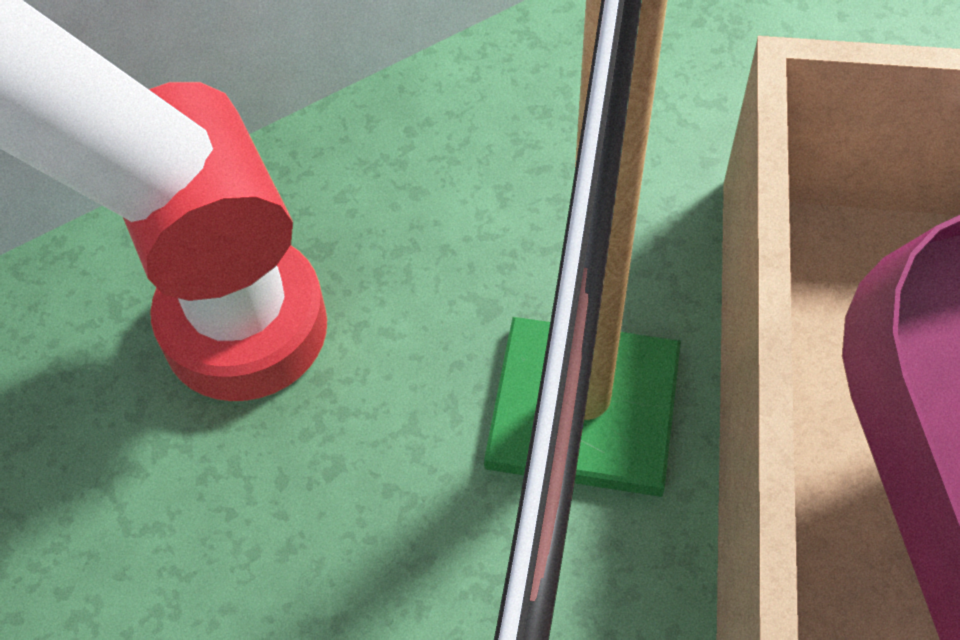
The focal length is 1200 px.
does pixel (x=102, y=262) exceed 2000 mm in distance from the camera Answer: No
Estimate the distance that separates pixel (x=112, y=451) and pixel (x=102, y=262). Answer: 124 mm
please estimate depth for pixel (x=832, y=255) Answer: 684 mm
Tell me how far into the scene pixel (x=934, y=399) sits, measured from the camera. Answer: 512 mm
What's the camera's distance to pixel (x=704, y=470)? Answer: 619 mm
